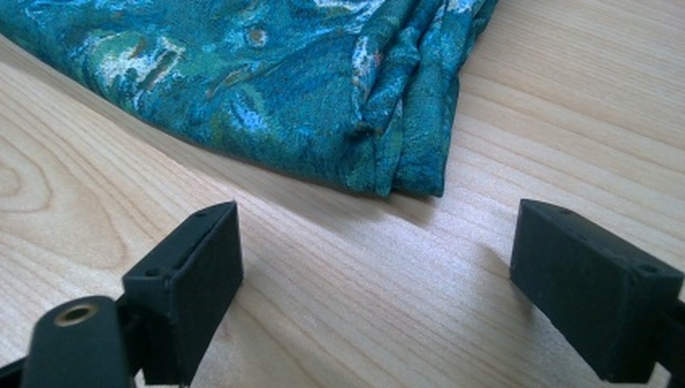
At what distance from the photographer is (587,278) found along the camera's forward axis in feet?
0.21

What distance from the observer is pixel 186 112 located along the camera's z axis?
0.12m

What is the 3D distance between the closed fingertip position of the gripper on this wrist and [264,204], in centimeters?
3.4

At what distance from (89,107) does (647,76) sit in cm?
22.1

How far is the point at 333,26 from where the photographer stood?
0.14 meters

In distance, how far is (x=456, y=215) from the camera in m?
0.11

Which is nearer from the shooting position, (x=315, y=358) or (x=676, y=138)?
(x=315, y=358)

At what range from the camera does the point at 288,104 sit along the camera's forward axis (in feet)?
0.33

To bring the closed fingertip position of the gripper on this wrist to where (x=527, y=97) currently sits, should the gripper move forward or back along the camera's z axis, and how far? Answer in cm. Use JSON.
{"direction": "forward", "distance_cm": 2.3}

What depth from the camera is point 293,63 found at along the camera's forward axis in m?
0.11

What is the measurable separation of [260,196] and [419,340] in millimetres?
65

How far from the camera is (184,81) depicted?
0.12 meters

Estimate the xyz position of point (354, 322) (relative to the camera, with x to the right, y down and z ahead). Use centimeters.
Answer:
(0.4, 3.6, 9.8)

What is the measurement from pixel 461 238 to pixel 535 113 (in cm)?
6.2

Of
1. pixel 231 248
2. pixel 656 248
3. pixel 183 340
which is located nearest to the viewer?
pixel 183 340

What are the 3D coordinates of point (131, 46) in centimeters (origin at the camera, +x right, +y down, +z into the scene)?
(-7.8, -5.5, 13.0)

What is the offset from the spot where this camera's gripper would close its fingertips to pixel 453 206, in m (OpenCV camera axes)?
(0.027, -0.003, 0.001)

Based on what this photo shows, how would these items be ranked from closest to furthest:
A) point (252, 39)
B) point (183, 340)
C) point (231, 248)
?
point (183, 340) → point (231, 248) → point (252, 39)

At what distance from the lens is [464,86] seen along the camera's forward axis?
0.14 metres

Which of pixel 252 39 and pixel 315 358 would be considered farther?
pixel 252 39

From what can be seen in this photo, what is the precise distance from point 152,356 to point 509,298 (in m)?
0.09

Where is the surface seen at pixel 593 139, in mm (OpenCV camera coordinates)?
(91, -19, 126)

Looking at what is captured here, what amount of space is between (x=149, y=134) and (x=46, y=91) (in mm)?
53

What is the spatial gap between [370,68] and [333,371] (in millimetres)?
83

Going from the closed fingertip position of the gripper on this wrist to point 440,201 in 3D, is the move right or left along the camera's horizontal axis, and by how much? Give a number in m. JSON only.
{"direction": "right", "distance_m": 0.023}

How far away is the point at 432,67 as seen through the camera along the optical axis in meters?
0.11
